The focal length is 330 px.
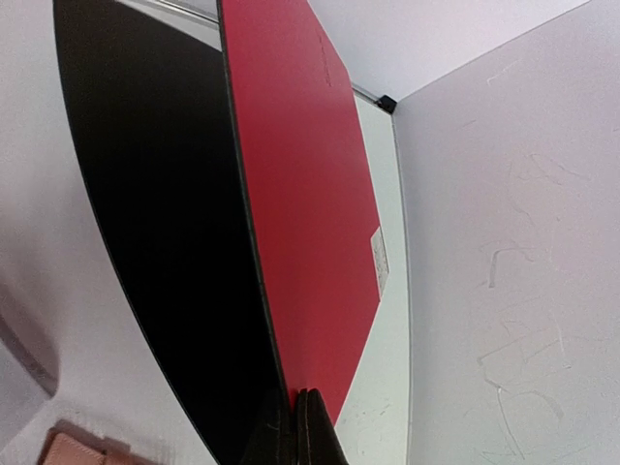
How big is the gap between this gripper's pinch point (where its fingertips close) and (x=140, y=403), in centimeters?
18.1

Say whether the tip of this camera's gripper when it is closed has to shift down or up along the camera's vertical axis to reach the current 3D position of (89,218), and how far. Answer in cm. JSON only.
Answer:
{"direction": "up", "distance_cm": 6.2}

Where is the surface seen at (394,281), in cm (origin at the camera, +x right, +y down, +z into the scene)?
(11.4, 6.0, 40.4)

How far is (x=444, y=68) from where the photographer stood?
0.44m

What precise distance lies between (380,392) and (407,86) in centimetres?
45.3

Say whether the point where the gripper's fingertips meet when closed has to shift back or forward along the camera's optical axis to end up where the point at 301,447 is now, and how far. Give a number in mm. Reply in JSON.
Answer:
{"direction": "back", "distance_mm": 30}

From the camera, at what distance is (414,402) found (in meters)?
0.38

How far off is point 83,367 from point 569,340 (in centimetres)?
44.1

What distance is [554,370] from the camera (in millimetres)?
265

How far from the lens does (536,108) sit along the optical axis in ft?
1.08

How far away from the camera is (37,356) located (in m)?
0.17

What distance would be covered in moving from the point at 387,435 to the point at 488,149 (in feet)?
1.25

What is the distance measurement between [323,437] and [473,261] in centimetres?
37.4

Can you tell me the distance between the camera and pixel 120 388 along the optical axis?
0.20 meters

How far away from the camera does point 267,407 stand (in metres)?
0.08

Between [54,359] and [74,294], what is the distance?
5.0 cm

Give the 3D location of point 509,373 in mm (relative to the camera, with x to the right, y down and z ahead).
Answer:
(234, 159, 307)

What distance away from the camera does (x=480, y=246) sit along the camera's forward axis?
1.228ft

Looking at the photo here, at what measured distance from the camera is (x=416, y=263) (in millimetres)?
432

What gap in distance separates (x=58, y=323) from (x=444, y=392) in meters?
0.42

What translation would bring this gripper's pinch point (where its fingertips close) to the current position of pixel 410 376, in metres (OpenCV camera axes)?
(0.135, 0.132, 0.292)

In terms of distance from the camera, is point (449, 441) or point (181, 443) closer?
point (181, 443)

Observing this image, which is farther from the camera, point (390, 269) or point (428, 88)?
point (428, 88)

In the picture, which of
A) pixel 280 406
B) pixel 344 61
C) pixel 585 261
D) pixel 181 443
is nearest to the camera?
pixel 280 406

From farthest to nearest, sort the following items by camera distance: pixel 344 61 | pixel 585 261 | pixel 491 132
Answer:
pixel 344 61 > pixel 491 132 > pixel 585 261

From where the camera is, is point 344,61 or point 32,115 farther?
point 344,61

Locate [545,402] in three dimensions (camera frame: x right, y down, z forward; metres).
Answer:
(0.262, 0.182, 0.262)
